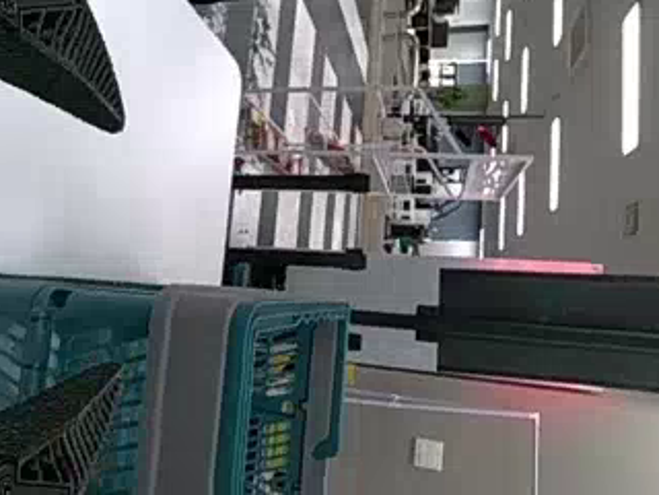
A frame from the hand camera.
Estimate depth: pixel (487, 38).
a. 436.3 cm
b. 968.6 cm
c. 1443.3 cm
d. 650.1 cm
d.
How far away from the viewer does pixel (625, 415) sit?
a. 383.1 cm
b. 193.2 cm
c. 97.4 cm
b.
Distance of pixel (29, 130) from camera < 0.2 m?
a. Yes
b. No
b.
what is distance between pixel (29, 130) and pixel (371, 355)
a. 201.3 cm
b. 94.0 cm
a.
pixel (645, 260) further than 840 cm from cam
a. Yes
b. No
b.
